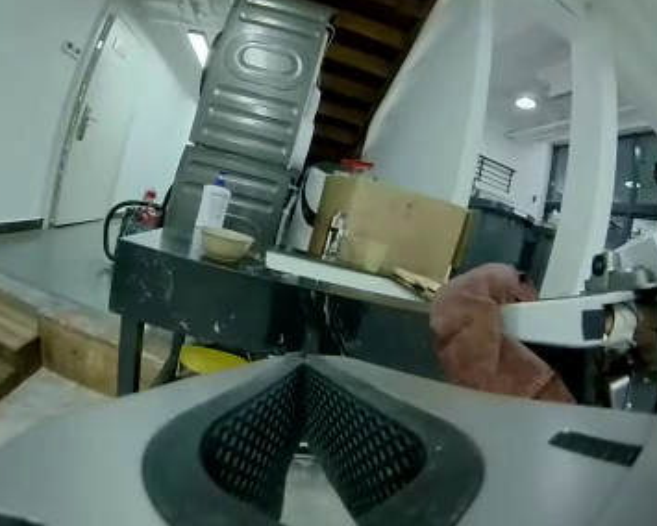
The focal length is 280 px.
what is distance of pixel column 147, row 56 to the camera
2.27 m.

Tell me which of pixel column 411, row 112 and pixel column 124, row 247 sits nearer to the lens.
Pixel column 124, row 247.

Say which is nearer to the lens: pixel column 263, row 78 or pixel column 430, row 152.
Pixel column 263, row 78.

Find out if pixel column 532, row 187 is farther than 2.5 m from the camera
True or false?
True.

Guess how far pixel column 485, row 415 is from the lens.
0.06 m.

